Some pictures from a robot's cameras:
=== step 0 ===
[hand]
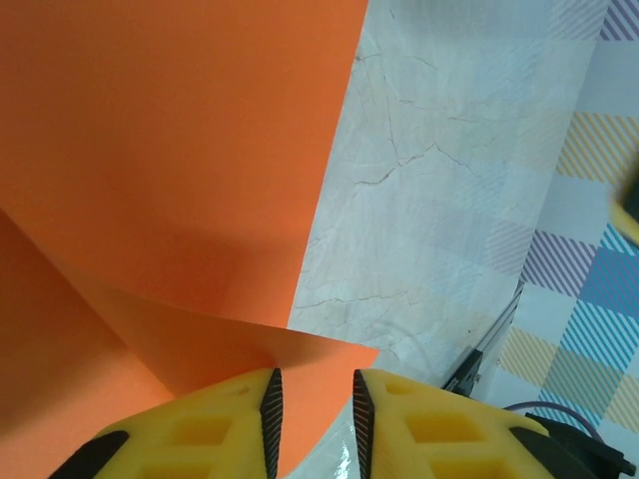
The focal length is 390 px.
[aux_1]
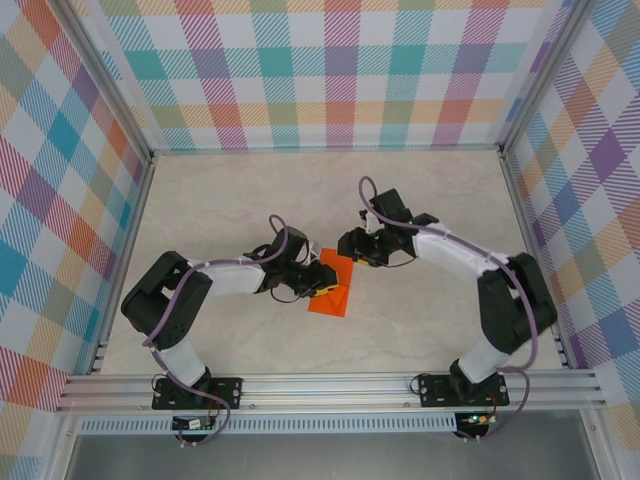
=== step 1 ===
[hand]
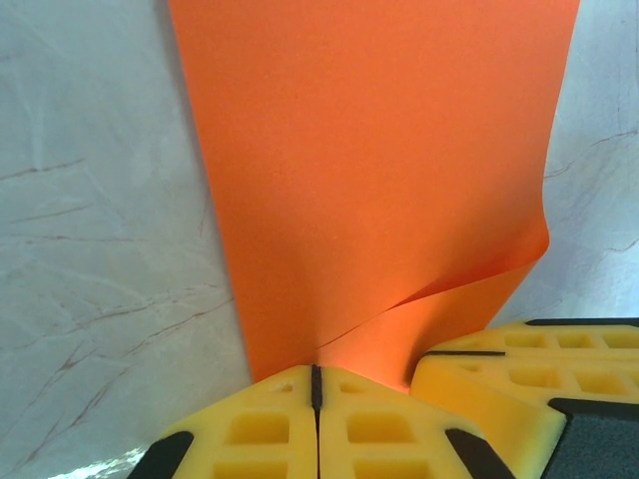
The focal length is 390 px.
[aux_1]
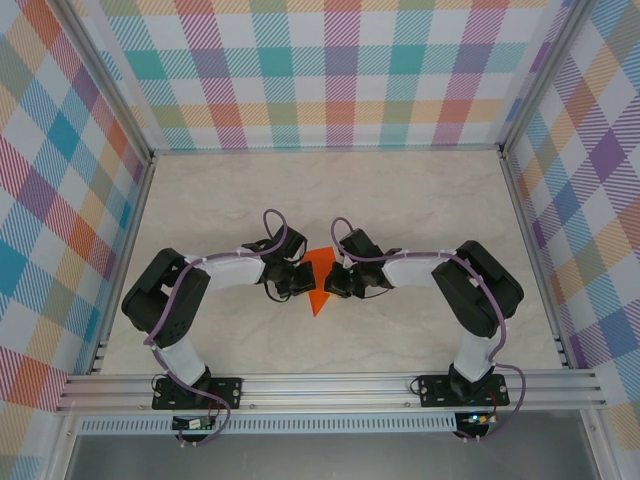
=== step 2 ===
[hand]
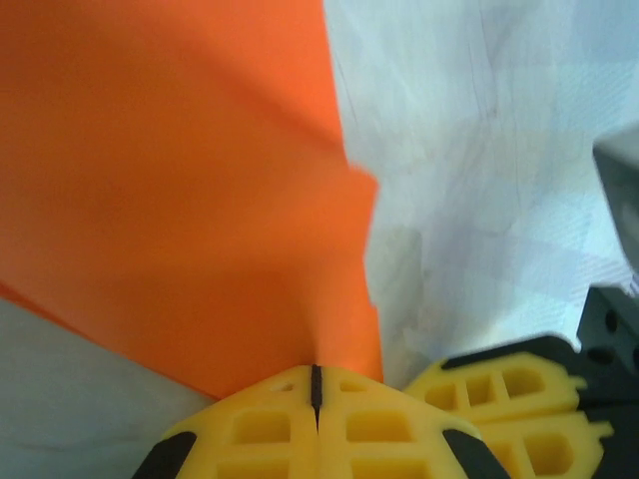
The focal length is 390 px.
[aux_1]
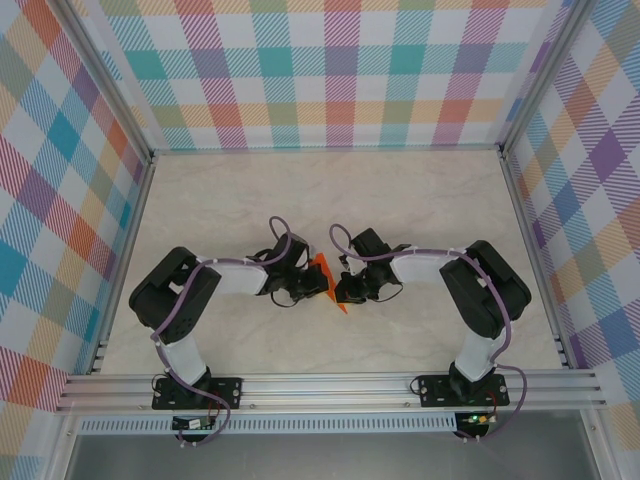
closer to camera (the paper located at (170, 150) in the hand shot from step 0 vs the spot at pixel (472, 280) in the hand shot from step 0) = paper located at (170, 150) in the hand shot from step 0
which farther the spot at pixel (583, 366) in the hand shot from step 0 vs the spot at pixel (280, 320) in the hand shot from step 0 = spot at pixel (583, 366) in the hand shot from step 0
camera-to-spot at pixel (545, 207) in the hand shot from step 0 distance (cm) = 57.7
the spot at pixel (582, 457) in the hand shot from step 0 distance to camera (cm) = 32.1
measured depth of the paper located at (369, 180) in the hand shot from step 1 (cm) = 8.3
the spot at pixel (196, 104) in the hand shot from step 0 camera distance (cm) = 9.0
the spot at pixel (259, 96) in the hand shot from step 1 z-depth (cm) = 6.6
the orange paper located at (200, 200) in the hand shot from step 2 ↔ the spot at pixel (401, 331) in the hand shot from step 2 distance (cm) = 8.2
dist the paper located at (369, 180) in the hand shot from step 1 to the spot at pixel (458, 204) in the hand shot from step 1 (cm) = 3.0
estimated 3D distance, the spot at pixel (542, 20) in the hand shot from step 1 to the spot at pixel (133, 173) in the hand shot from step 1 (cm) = 9.7
